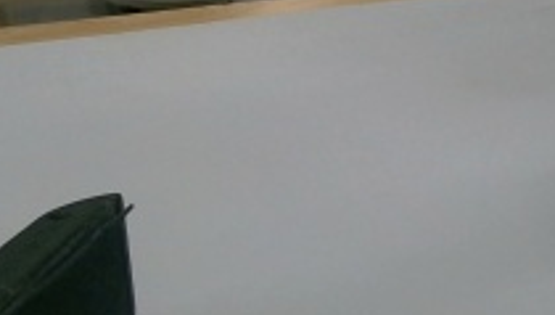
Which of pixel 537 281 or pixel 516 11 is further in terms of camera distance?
pixel 516 11

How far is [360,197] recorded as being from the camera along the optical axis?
0.27 m

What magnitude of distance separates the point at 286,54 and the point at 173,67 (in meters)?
0.08

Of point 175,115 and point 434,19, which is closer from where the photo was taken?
point 175,115

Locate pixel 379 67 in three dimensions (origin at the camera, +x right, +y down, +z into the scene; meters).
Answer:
(0.070, -0.061, 0.389)

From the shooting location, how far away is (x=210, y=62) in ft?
1.28

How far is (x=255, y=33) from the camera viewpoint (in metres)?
0.44

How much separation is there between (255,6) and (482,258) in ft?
1.25

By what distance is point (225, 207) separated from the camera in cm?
26.0

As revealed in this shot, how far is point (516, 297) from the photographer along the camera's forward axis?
21.0 cm

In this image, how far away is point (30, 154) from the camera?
0.30 metres

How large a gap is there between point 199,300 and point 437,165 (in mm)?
142

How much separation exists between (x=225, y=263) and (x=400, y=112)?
156 mm

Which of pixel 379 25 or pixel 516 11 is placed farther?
pixel 516 11

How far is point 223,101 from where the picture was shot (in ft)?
1.14

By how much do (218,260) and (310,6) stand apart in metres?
0.38

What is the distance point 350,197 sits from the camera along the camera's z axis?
0.27 meters

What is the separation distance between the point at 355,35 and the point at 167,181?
0.714ft

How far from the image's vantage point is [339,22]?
0.46 meters

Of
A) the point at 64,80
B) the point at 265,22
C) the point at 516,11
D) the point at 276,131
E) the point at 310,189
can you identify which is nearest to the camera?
the point at 310,189

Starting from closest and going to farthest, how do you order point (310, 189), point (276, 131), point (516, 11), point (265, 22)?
1. point (310, 189)
2. point (276, 131)
3. point (265, 22)
4. point (516, 11)

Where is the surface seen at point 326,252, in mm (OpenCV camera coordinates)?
(21, 39, 234)

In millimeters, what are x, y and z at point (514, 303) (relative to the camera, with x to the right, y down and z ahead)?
(90, 55, 208)
